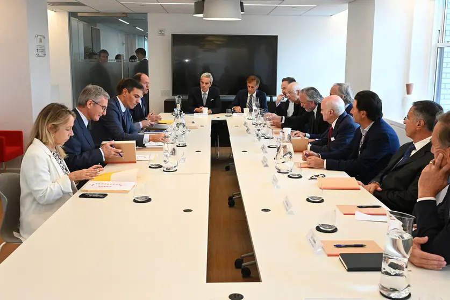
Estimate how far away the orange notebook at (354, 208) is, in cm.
260.5
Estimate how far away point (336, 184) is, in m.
3.13
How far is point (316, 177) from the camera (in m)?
3.41
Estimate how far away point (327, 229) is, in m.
2.28
